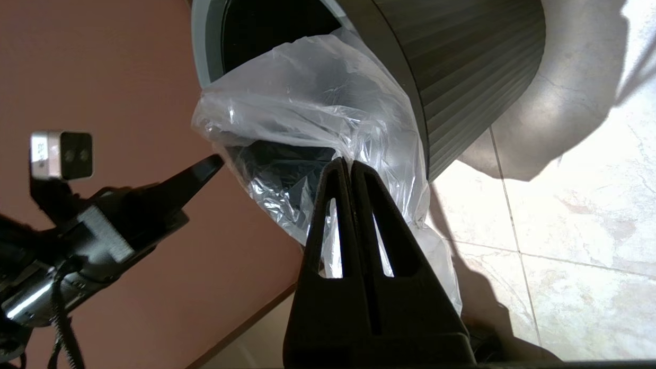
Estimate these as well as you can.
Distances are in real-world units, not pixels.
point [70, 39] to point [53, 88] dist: 10.7 cm
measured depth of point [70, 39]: 68.4 cm
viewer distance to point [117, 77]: 73.6 cm
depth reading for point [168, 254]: 81.0 cm
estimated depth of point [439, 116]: 20.8 cm
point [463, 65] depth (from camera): 22.7 cm
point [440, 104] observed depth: 20.7 cm
